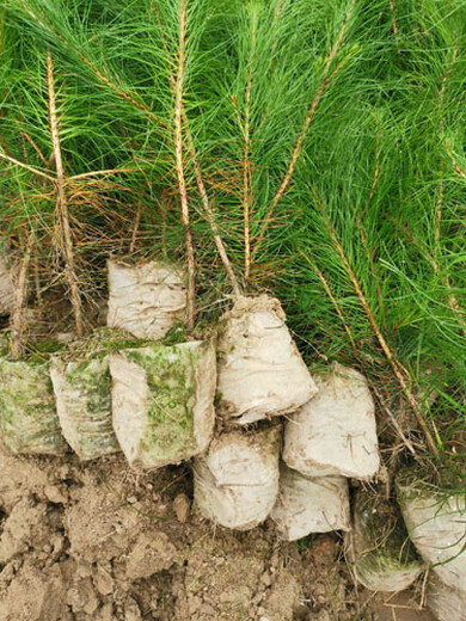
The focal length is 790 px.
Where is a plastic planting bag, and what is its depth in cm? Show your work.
Location: (259, 363)
Endpoints: (250, 297), (267, 416)
Apparent span = √((267 - 250)² + (416 - 297)²) = 120 px
Real span ≈ 12.3 cm
Distance from the camera = focal length · real span / apparent span = 790 · 12.3 / 120 = 81.0 cm
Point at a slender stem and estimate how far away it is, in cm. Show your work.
Location: (63, 202)
Endpoints: (47, 54), (78, 336)
Apparent span = √((78 - 47)² + (336 - 54)²) = 284 px
Real span ≈ 29.3 cm
Distance from the camera = focal length · real span / apparent span = 790 · 29.3 / 284 = 81.5 cm
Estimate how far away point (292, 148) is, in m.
0.809
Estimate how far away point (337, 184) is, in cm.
82.3
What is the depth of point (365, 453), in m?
0.831
